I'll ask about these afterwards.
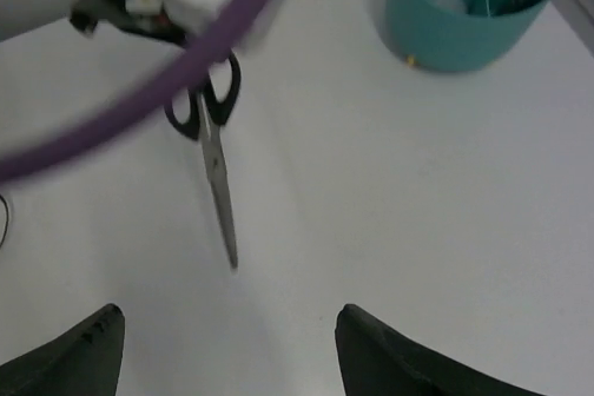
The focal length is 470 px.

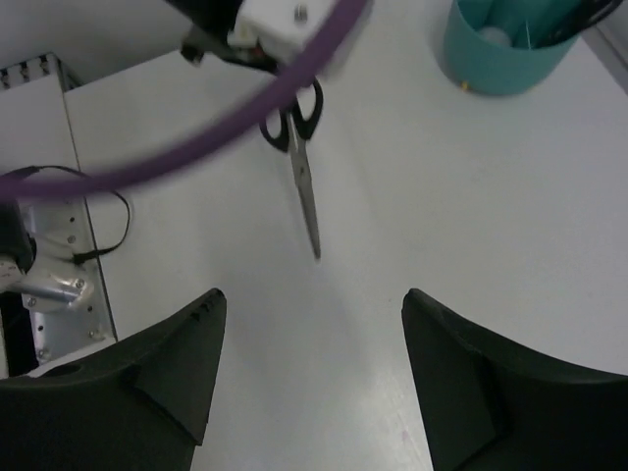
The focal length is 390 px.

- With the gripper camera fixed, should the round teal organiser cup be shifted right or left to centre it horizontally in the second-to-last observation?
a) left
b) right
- a
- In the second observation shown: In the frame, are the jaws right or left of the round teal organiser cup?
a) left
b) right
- a
